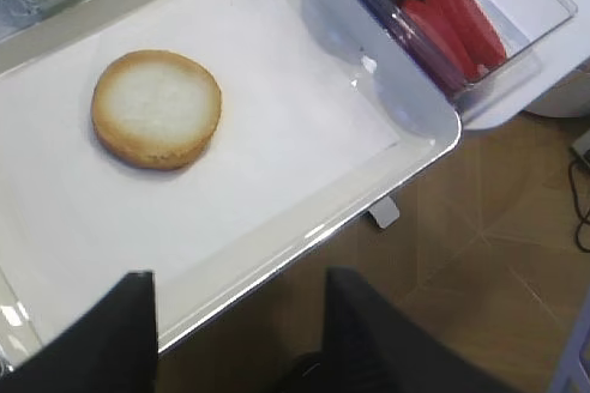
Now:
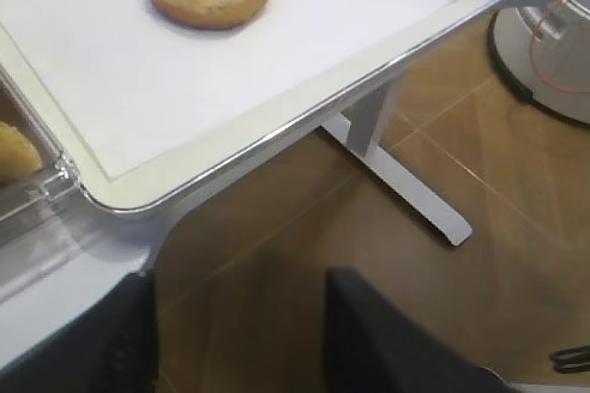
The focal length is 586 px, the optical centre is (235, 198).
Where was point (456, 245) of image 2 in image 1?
[383, 227]
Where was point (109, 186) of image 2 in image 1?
hidden
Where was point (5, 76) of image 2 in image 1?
out of view
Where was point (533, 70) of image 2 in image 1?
hidden
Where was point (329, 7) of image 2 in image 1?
[273, 144]
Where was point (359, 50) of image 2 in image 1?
[297, 201]
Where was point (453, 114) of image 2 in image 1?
hidden
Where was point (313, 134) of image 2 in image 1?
hidden
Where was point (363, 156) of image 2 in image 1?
hidden
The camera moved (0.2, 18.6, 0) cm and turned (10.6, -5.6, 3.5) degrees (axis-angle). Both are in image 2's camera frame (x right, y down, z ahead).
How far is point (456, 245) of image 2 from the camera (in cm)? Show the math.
Same point in image 1: (383, 227)
Lens distortion: small
With the camera's turn undone = (383, 227) rotated by (-10.6, 5.6, -3.5) degrees = (456, 329)
Parallax in y = 329 - 245 = 84 px
Pixels from centre = 329 - 198 = 131 px
Depth = (focal length · move down - pixels from centre · move ahead) / parallax = (586 · 18.6 - 131 · 0) / 84 = (10899.6 - 0) / 84 = 10899.6 / 84 = 129.8 cm
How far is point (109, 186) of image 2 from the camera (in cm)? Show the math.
Same point in image 1: hidden, so can't triangulate
Depth ≈ 35.0 cm
